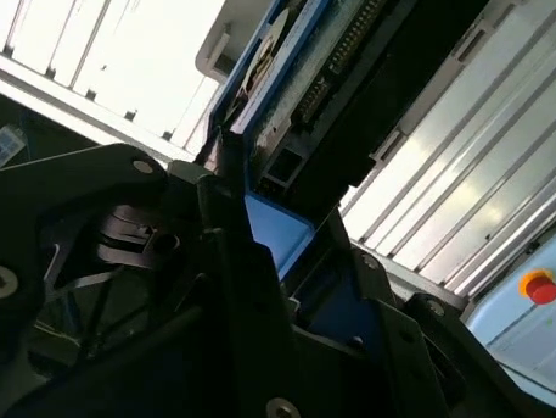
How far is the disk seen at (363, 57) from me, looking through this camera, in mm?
Roughly 118 mm

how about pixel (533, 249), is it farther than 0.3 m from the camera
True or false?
True

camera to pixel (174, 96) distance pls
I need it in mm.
Roughly 447 mm

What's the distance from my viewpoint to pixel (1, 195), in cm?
Roughly 8 cm

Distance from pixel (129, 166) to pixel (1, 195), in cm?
Roughly 3 cm

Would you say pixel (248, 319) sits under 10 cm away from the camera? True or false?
True

